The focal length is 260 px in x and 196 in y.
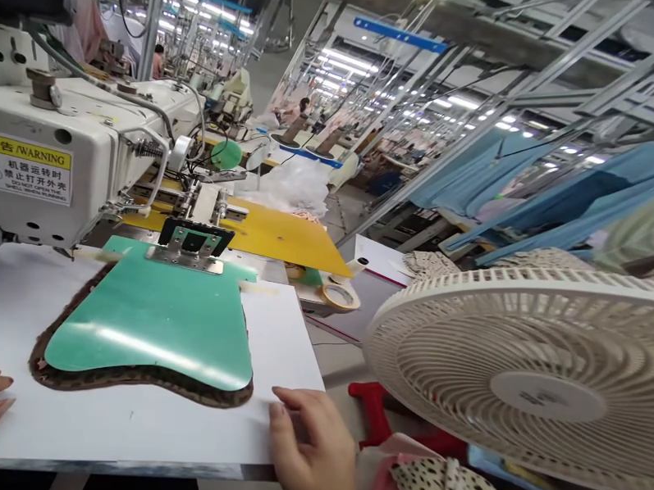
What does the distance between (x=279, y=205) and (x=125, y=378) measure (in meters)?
0.82

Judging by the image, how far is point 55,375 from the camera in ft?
0.53

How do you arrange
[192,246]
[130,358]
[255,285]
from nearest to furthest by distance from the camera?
[130,358] < [192,246] < [255,285]

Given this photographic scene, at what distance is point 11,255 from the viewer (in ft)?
0.69

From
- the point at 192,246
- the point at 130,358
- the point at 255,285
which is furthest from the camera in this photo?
the point at 255,285

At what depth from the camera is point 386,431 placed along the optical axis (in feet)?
3.81

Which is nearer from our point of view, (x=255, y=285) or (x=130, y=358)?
(x=130, y=358)

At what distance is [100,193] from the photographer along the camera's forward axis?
0.17m

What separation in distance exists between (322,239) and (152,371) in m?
0.62

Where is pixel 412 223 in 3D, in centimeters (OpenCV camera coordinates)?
(107.7, -38.8, 440.2)

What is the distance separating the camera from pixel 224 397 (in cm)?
25.2

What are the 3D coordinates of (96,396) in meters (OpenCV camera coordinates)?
(-0.205, 0.194, 0.177)

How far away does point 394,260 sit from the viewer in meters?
1.52

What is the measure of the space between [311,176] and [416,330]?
2.324 ft

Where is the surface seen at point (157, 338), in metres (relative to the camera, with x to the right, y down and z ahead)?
(-0.168, 0.133, 0.226)

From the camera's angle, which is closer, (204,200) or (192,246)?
(192,246)

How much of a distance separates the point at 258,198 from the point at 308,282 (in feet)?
1.36

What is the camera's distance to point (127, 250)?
296mm

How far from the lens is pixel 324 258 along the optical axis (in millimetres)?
695

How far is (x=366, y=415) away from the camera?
49.59 inches

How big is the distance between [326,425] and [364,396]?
1249 mm

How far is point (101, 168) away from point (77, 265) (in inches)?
8.78

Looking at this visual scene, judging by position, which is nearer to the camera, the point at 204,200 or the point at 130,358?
the point at 130,358
